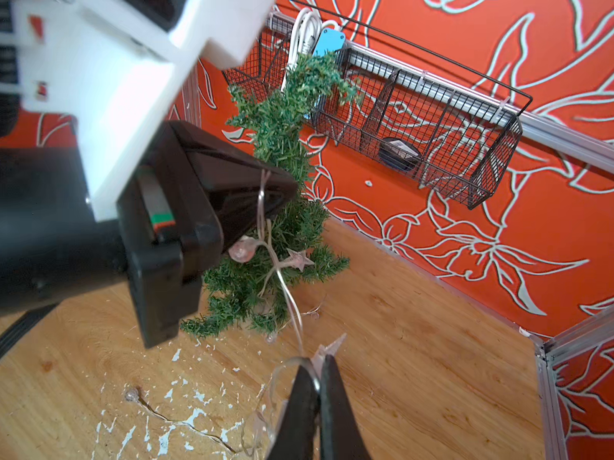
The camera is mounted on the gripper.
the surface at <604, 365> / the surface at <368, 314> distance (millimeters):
478
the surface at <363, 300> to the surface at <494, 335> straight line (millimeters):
330
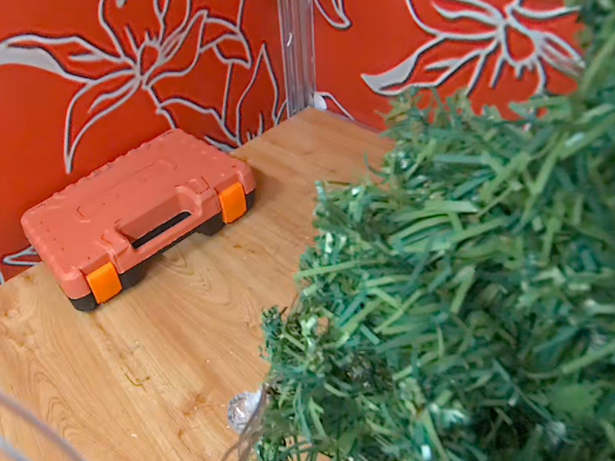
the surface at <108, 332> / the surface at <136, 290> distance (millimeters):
65
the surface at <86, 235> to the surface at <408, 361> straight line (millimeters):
502
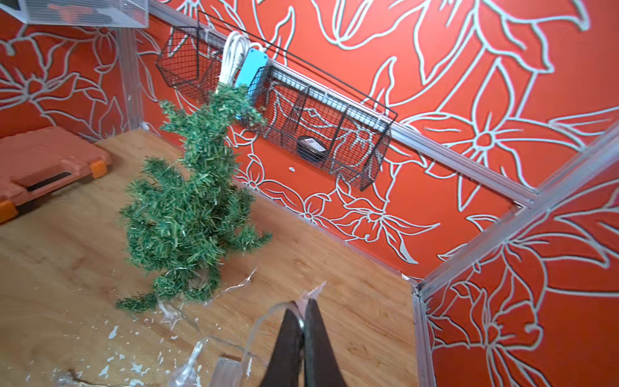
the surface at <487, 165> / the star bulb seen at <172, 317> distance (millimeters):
809
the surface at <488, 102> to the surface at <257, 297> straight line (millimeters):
690
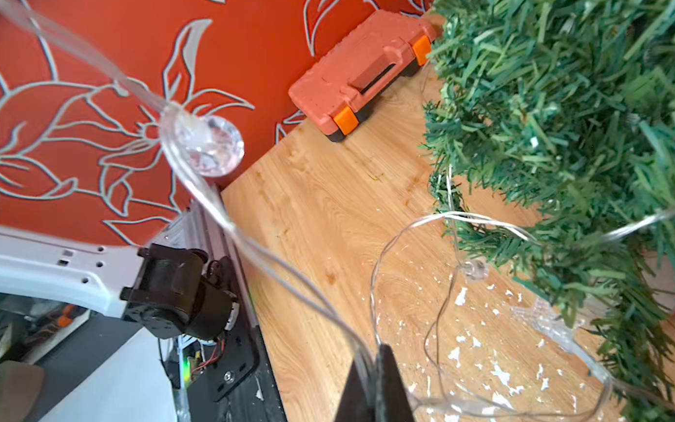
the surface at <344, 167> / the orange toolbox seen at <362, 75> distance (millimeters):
164
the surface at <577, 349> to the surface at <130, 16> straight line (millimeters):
719
